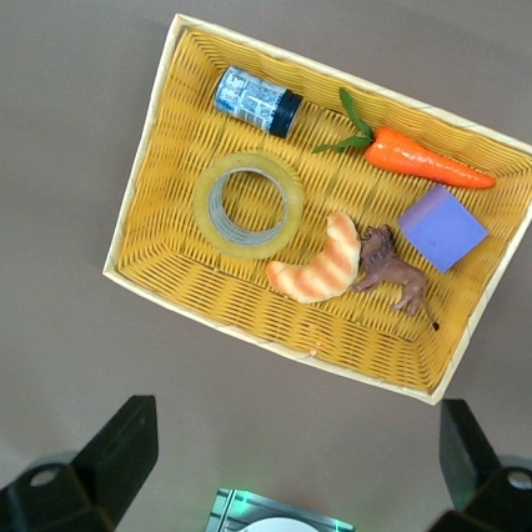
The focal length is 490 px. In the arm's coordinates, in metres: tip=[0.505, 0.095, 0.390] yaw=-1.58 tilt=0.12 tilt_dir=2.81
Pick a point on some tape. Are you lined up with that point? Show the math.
Tape: at (249, 205)
Going straight down, the gripper lands at: (335, 207)
Gap right in the picture ≈ -0.097 m
Gap up in the picture ≈ 0.002 m
Picture right, in the arm's axes = (cos(yaw), sin(yaw)) = (cos(-1.58), sin(-1.58)) = (-0.009, -1.000)
Picture up, in the arm's axes = (-sin(yaw), cos(yaw)) = (1.000, -0.009)
Move = gap right × picture right + gap up × picture up = -0.097 × (-0.009, -1.000) + 0.002 × (1.000, -0.009) = (0.003, 0.097) m
New position = tip + move = (0.505, 0.095) + (0.003, 0.097) = (0.508, 0.192) m
Distance to move = √(0.003² + 0.097²) = 0.097 m
Lined up (within 0.02 m)? 0.097 ≥ 0.02, so no
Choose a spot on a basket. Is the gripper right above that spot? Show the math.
Basket: at (467, 295)
Going straight down, the gripper lands at: (335, 207)
Gap right in the picture ≈ 0.139 m
Gap up in the picture ≈ -0.086 m
Picture right, in the arm's axes = (cos(yaw), sin(yaw)) = (cos(-1.58), sin(-1.58)) = (-0.009, -1.000)
Picture up, in the arm's axes = (-sin(yaw), cos(yaw)) = (1.000, -0.009)
Move = gap right × picture right + gap up × picture up = 0.139 × (-0.009, -1.000) + (-0.086) × (1.000, -0.009) = (-0.087, -0.138) m
New position = tip + move = (0.505, 0.095) + (-0.087, -0.138) = (0.418, -0.043) m
Distance to move = √((-0.087)² + (-0.138)²) = 0.163 m
Lined up (within 0.02 m)? 0.163 ≥ 0.02, so no
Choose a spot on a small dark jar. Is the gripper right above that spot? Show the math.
Small dark jar: at (256, 103)
Going straight down, the gripper lands at: (335, 207)
Gap right in the picture ≈ -0.073 m
Gap up in the picture ≈ 0.112 m
Picture right, in the arm's axes = (cos(yaw), sin(yaw)) = (cos(-1.58), sin(-1.58)) = (-0.009, -1.000)
Picture up, in the arm's axes = (-sin(yaw), cos(yaw)) = (1.000, -0.009)
Move = gap right × picture right + gap up × picture up = -0.073 × (-0.009, -1.000) + 0.112 × (1.000, -0.009) = (0.113, 0.072) m
New position = tip + move = (0.505, 0.095) + (0.113, 0.072) = (0.618, 0.167) m
Distance to move = √(0.113² + 0.072²) = 0.134 m
Lined up (within 0.02 m)? 0.134 ≥ 0.02, so no
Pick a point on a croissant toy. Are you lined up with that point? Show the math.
Croissant toy: at (312, 266)
Going straight down, the gripper lands at: (335, 207)
Gap right in the picture ≈ -0.025 m
Gap up in the picture ≈ -0.061 m
Picture right, in the arm's axes = (cos(yaw), sin(yaw)) = (cos(-1.58), sin(-1.58)) = (-0.009, -1.000)
Picture up, in the arm's axes = (-sin(yaw), cos(yaw)) = (1.000, -0.009)
Move = gap right × picture right + gap up × picture up = -0.025 × (-0.009, -1.000) + (-0.061) × (1.000, -0.009) = (-0.061, 0.026) m
New position = tip + move = (0.505, 0.095) + (-0.061, 0.026) = (0.444, 0.121) m
Distance to move = √((-0.061)² + 0.026²) = 0.066 m
Lined up (within 0.02 m)? 0.066 ≥ 0.02, so no
